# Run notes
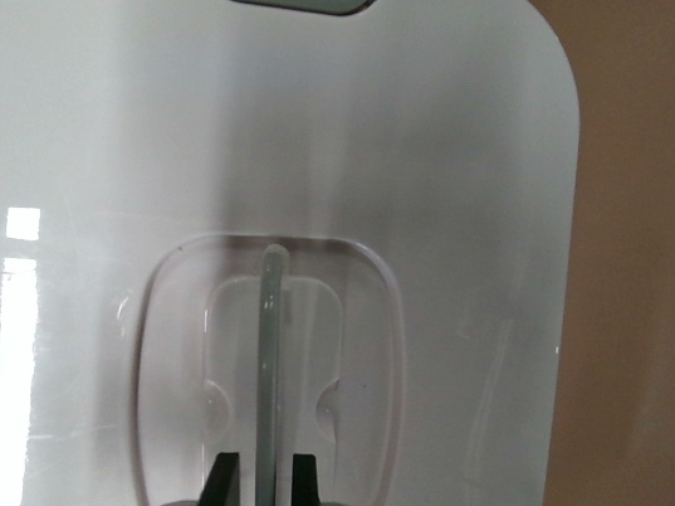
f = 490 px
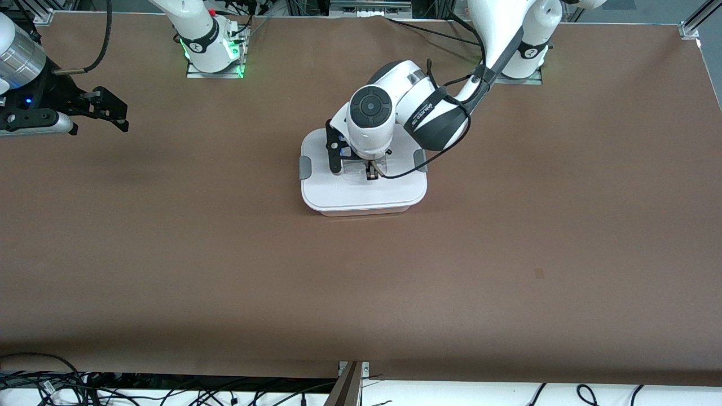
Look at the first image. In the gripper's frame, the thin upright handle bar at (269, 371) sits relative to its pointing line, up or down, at 1.3 inches up.
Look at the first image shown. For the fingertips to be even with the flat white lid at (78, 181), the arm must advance 0.8 inches.
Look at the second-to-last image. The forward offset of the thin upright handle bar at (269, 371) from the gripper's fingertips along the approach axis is 0.8 inches.
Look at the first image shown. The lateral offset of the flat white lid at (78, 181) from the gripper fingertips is 2.7 inches to the left.
